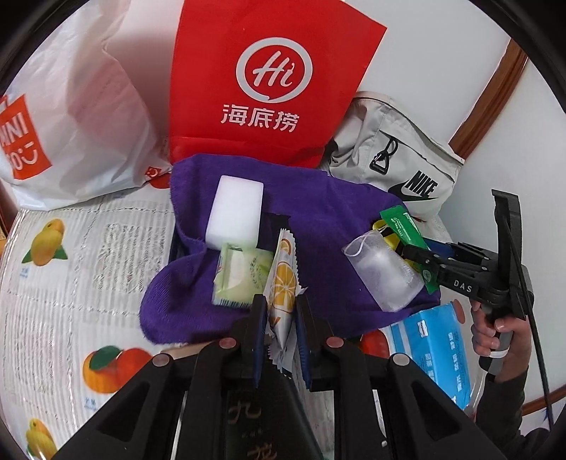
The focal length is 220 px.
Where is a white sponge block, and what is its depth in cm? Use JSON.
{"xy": [236, 206], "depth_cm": 21.4}
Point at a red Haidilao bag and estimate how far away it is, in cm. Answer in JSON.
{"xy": [266, 79], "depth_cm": 18.9}
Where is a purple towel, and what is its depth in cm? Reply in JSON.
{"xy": [331, 211], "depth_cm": 29.5}
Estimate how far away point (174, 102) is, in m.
0.189
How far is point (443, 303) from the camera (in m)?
0.294
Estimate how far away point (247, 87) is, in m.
0.195
